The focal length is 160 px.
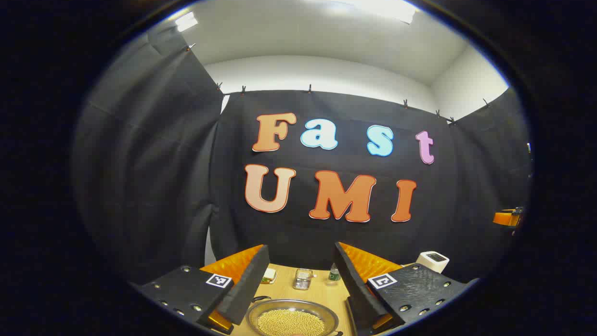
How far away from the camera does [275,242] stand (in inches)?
33.77

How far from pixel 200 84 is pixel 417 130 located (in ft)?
4.900

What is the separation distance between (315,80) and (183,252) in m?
1.750

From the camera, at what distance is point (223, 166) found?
0.922 meters

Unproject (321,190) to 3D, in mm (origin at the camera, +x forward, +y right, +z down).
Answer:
(850, 132, 146)

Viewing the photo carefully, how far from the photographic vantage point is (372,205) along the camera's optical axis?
75.5 cm

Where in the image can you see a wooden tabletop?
(324, 291)

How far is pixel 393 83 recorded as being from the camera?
0.988m

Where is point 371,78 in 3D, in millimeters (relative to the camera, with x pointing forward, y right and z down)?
(1046, 659, -921)

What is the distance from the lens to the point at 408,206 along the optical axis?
2.232ft

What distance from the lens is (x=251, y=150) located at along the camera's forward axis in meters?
0.937

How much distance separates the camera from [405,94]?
959 millimetres

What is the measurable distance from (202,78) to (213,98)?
21.4 centimetres

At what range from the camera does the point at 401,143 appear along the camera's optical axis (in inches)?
29.96

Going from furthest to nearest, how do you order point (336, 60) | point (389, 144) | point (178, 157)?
point (336, 60)
point (389, 144)
point (178, 157)

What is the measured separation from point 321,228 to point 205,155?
2.890 feet

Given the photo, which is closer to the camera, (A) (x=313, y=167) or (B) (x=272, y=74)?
(A) (x=313, y=167)

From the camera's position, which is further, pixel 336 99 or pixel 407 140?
pixel 336 99
